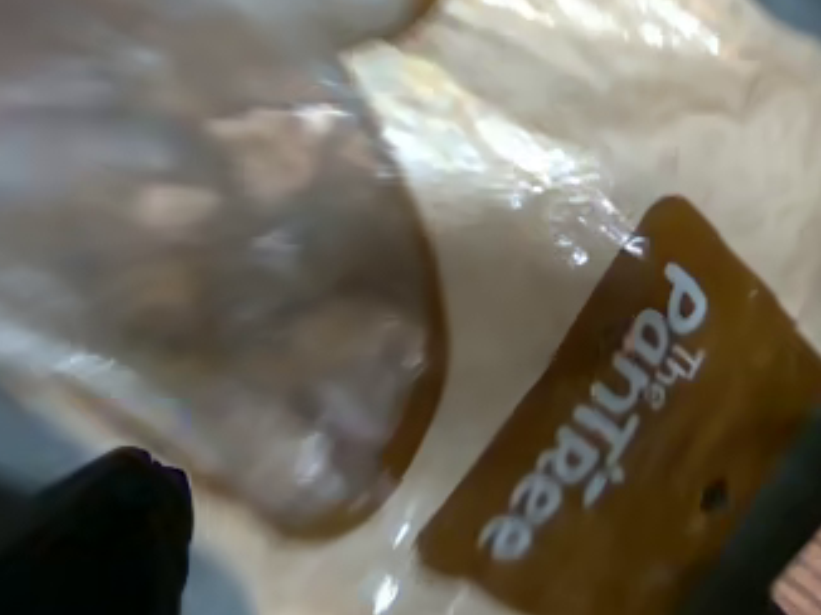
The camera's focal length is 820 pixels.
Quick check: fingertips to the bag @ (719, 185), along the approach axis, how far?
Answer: 52mm
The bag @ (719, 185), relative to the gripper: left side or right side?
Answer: right
